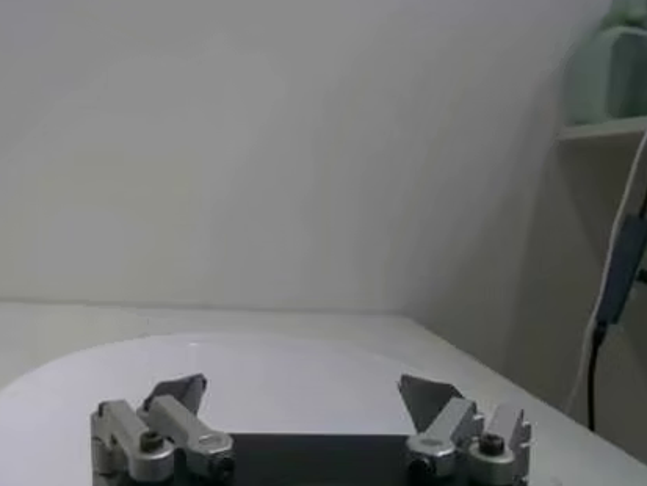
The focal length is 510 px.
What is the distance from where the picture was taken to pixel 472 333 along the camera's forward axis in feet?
2.631

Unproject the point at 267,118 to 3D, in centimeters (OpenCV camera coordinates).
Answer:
(-7.5, -16.1, 67.0)

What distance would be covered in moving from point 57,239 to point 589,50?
771mm

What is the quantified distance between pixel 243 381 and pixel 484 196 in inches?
19.60

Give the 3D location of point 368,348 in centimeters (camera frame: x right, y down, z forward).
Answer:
(5.0, 11.9, 58.0)

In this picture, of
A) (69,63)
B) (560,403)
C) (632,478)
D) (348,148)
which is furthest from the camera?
(560,403)

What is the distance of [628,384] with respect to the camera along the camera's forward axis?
0.901 m

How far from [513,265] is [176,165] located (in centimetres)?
51.9

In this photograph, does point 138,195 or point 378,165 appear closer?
point 138,195

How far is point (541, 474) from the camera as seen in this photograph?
1.110 ft

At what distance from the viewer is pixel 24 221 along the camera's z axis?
1.974 ft

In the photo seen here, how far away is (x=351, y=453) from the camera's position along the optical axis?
15.5cm

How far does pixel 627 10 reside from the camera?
0.772 meters

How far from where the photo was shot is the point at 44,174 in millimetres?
602

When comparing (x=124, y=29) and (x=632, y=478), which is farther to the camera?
(x=124, y=29)

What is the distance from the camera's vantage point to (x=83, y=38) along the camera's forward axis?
0.595m

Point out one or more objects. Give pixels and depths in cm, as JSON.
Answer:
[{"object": "plate", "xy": [243, 373], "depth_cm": 43.8}]

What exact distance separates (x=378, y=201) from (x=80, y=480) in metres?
0.546
